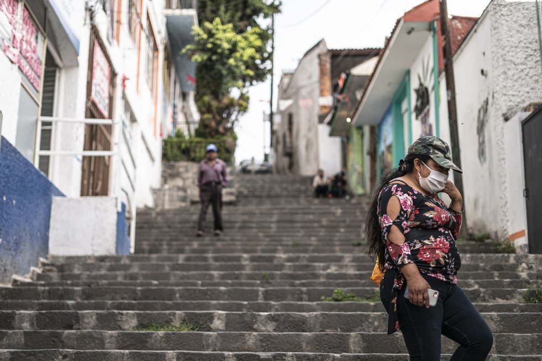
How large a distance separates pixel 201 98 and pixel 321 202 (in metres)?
9.57

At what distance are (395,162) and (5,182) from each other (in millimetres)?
11679

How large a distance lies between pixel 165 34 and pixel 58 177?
13.1 meters

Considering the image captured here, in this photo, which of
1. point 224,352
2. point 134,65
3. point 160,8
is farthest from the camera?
point 160,8

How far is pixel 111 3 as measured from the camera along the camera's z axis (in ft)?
44.2

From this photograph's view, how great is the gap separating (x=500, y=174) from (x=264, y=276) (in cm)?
391

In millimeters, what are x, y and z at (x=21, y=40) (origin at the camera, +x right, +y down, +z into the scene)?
(-3061, -1719, 7984)

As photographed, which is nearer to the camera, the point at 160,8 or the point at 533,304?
the point at 533,304

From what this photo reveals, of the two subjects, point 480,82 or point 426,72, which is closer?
point 480,82

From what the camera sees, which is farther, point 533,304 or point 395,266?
point 533,304

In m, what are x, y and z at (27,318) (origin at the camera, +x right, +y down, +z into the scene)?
(-2.16, 1.22, 5.78)

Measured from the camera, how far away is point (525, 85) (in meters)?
9.27

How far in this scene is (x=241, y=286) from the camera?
7.27 meters

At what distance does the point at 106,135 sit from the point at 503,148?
7.67m

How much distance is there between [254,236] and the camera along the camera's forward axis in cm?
1166

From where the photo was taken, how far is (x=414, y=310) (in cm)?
327

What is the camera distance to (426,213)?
3.42 metres

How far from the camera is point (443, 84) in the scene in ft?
40.7

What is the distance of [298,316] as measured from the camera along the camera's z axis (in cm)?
576

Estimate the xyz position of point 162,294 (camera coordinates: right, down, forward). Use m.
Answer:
(-1.13, 1.19, 6.82)

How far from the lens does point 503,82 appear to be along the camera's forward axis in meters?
9.31

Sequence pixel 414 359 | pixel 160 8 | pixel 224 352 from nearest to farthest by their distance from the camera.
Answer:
1. pixel 414 359
2. pixel 224 352
3. pixel 160 8

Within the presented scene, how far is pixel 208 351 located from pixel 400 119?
12965 millimetres
